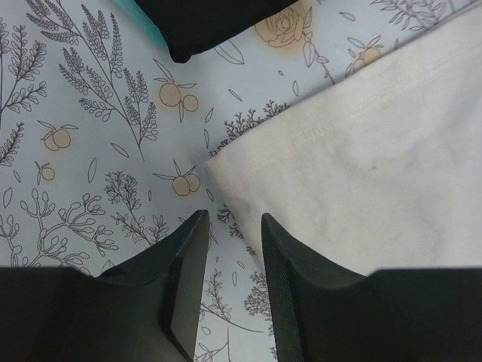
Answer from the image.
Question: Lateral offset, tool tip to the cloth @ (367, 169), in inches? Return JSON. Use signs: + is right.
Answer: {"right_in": 2.9}

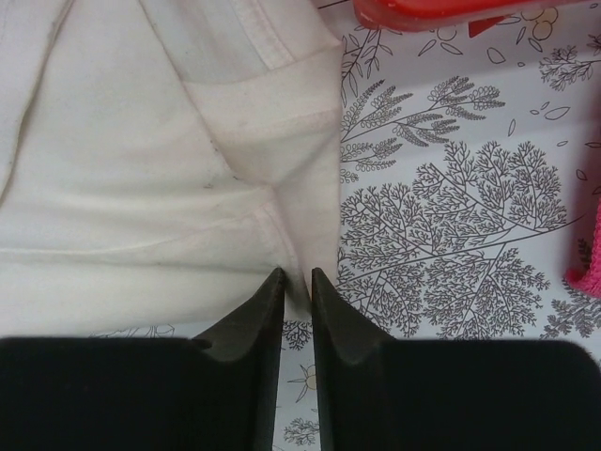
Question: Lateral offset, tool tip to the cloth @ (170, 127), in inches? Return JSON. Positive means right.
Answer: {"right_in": -2.1}

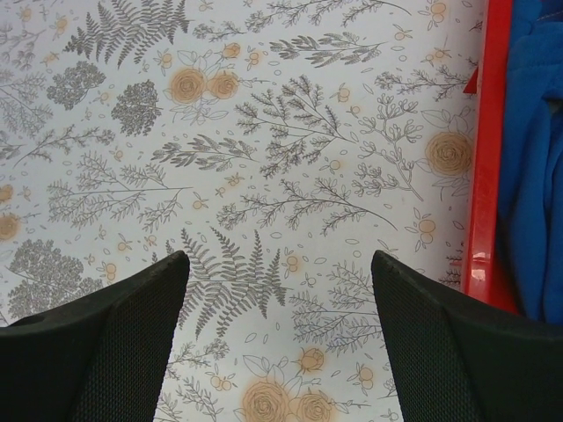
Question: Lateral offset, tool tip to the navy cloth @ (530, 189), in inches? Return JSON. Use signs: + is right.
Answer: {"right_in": 6.2}

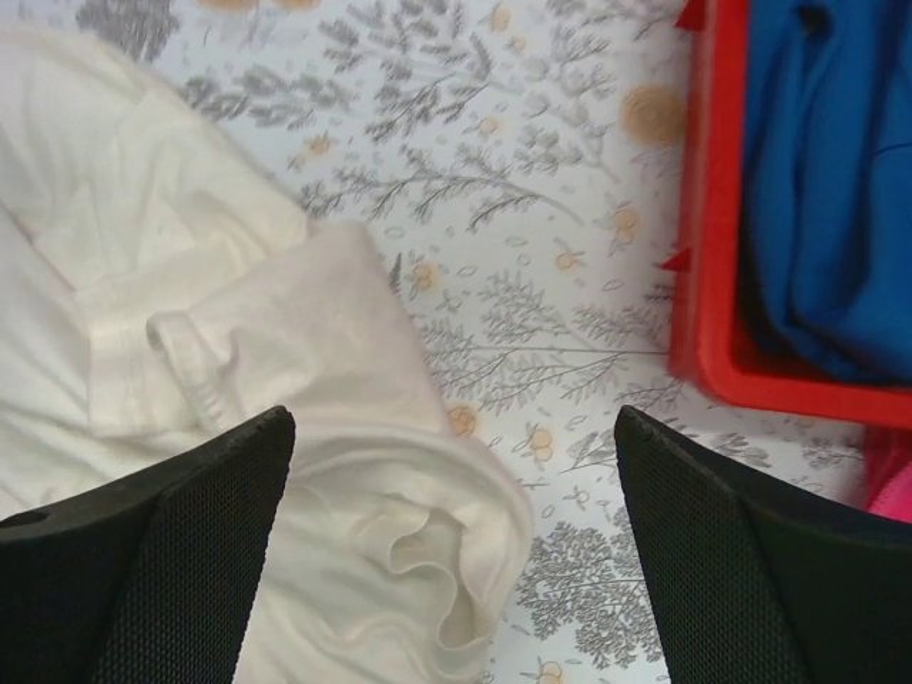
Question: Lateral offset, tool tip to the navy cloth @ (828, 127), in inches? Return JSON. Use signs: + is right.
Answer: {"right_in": 6.6}

